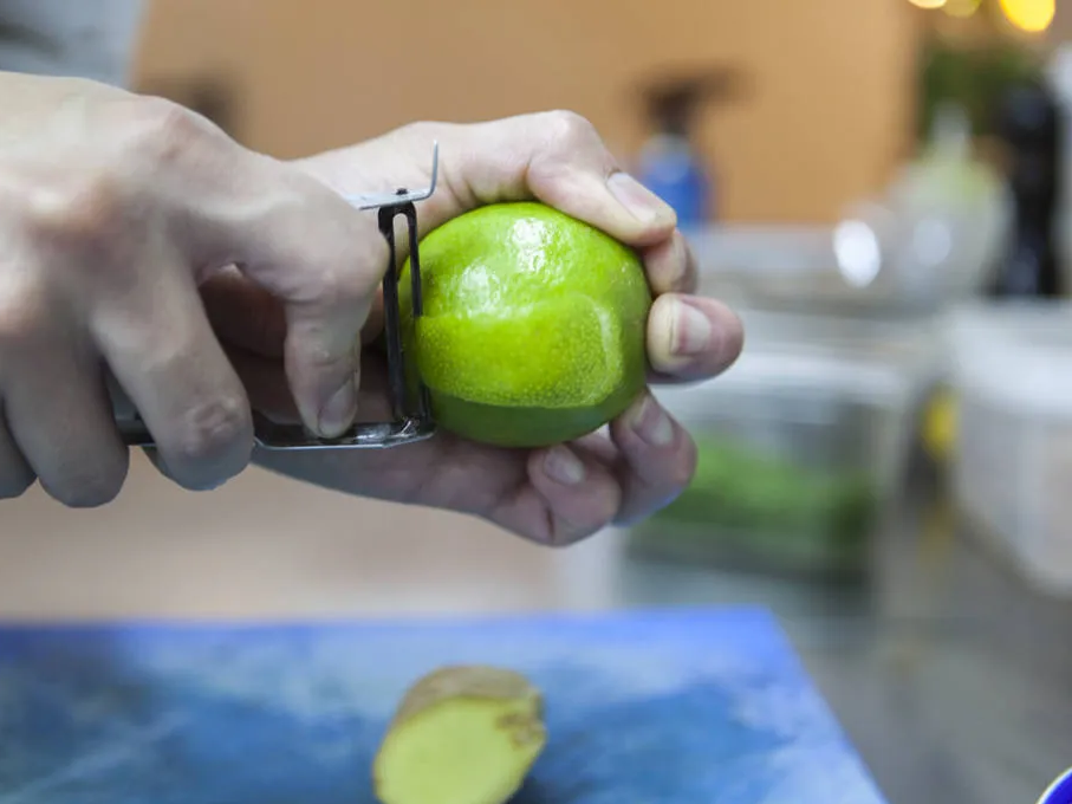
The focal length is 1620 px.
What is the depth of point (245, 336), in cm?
57.1
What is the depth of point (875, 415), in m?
0.80
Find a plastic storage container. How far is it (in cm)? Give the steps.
Position in the image: (797, 445)
Edges: (689, 558), (913, 323)
Apparent span = sqrt((913 - 689)^2 + (558 - 323)^2) = 325 px
True span ≈ 16.0 cm
Distance = focal length * true span / apparent span = 1620 * 16.0 / 325 = 79.8 cm
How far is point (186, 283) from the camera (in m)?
0.43
